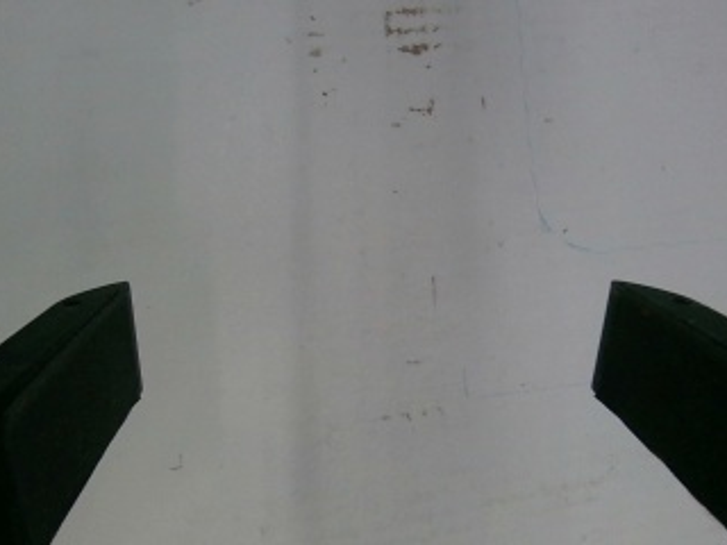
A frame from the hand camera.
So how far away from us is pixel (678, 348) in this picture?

About 79 mm.

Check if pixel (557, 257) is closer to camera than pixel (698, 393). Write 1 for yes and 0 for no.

0

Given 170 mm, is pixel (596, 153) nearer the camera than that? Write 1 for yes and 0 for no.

0

